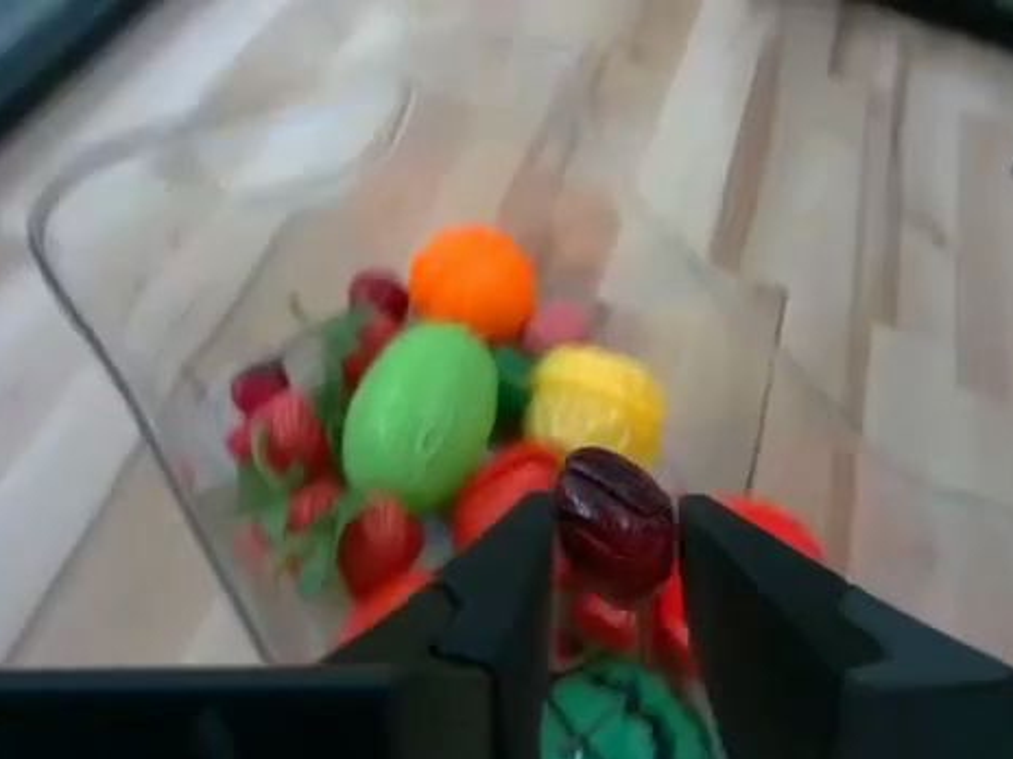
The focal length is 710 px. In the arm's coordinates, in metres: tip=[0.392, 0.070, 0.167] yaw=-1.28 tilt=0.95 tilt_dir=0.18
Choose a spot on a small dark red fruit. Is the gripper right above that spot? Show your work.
Small dark red fruit: at (612, 520)
Where the gripper would land: (619, 523)
Error right in the picture: about -0.002 m
Error up in the picture: about 0.001 m
Picture right, in the arm's axes = (cos(yaw), sin(yaw)) = (cos(-1.28), sin(-1.28)) = (0.287, -0.958)
Picture up, in the arm's axes = (-sin(yaw), cos(yaw)) = (0.958, 0.287)
Move = error right * picture right + error up * picture up = -0.002 * (0.287, -0.958) + 0.001 * (0.958, 0.287) = (0.000, 0.002) m
Target = tip + move = (0.392, 0.070) + (0.000, 0.002) = (0.392, 0.072) m
Length of the move = sqrt(0.000^2 + 0.002^2) = 0.002 m
Lined up (within 0.02 m)? 0.002 < 0.02, so yes
